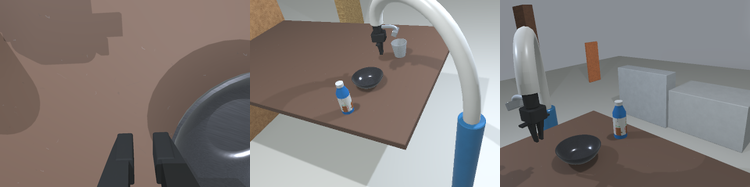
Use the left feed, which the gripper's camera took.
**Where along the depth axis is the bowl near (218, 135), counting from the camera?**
Roughly 22.2 cm.

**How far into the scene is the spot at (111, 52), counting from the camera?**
Roughly 19.5 cm.

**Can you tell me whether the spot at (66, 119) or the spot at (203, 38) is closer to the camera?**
The spot at (203, 38).

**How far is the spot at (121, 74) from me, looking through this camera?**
Roughly 20.3 cm.

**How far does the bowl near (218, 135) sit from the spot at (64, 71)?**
Roughly 16.2 cm.

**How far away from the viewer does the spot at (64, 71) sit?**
Roughly 20.3 cm.

